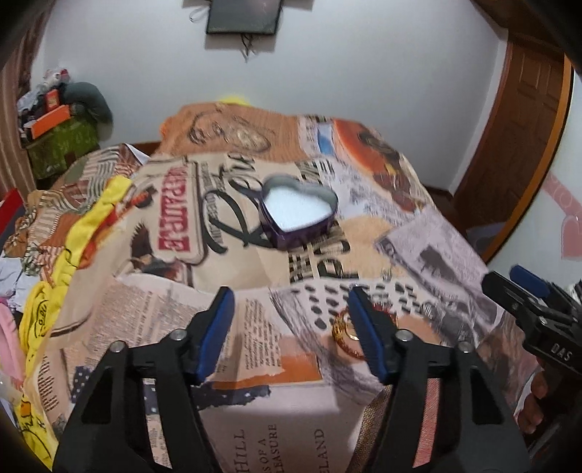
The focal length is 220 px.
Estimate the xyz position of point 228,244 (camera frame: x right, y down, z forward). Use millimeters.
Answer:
(-73, 12, 252)

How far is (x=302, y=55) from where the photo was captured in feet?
3.288

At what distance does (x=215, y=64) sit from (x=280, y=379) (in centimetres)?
144.3

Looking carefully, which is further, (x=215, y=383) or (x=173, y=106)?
(x=173, y=106)

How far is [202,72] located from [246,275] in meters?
1.343

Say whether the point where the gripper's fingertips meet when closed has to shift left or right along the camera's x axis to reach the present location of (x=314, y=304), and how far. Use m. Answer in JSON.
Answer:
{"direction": "right", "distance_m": 0.020}

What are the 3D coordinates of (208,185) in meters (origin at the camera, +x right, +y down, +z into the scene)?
(-0.120, -0.071, 0.304)

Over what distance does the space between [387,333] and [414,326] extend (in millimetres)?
126

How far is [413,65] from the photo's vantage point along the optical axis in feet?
3.388

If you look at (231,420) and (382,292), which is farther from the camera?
(382,292)

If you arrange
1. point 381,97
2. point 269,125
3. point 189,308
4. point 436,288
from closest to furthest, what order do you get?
point 189,308, point 436,288, point 269,125, point 381,97

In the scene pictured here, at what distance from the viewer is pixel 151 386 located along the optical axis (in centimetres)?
10.7

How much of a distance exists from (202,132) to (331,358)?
0.547 meters

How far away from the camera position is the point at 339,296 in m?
0.193

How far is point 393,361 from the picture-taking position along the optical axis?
0.211ft

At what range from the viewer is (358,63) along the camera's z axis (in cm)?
105.0

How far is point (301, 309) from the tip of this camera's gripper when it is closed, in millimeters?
52

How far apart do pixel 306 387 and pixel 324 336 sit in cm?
4.7

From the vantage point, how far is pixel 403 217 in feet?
1.149

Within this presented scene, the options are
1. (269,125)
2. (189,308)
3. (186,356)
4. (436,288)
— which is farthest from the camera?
(269,125)

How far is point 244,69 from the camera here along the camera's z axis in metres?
1.026

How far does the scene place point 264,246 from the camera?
0.261 metres

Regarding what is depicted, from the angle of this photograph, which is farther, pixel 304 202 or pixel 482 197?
pixel 482 197

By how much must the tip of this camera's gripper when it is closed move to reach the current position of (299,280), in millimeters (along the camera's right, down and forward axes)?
(7, 8, 76)

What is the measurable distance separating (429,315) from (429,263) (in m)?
0.121

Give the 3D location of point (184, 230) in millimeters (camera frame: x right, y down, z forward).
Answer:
(-128, -5, 245)

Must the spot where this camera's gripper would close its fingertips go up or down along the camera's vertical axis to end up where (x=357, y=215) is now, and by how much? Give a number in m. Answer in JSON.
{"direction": "up", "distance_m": 0.060}
